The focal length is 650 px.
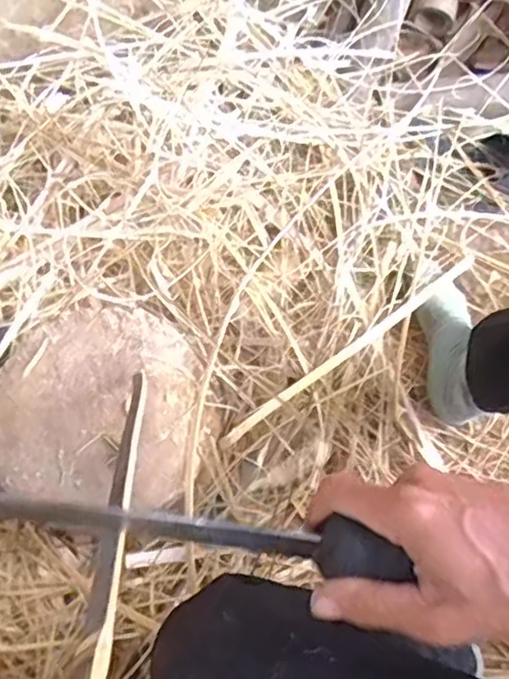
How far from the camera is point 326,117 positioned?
0.940 meters

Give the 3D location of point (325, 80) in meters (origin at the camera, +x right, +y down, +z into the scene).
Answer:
(0.109, -0.397, 0.963)

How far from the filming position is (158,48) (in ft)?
2.993

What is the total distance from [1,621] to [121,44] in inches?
29.66

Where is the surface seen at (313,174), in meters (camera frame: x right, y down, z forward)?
(0.087, -0.243, 0.936)

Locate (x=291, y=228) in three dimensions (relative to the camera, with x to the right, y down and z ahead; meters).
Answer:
(0.053, -0.156, 0.905)

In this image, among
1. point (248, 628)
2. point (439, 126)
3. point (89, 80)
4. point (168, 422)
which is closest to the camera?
point (248, 628)

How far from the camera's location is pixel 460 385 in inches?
32.96

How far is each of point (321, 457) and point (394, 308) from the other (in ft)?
0.732

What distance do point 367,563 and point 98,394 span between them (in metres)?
0.462

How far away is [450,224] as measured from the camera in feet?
3.199

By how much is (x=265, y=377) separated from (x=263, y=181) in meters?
0.275

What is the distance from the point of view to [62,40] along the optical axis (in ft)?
2.918

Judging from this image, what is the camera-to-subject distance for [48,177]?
0.899 metres

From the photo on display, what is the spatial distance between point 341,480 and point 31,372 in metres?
0.491

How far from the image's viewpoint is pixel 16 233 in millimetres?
895

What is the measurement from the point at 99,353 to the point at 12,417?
0.116 meters

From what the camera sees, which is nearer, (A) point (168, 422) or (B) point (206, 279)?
(A) point (168, 422)

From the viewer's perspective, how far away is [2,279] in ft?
2.887

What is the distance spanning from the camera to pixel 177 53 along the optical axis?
0.911 meters

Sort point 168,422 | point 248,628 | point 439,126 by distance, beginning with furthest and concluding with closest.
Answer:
point 439,126 > point 168,422 > point 248,628

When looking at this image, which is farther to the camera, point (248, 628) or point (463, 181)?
point (463, 181)
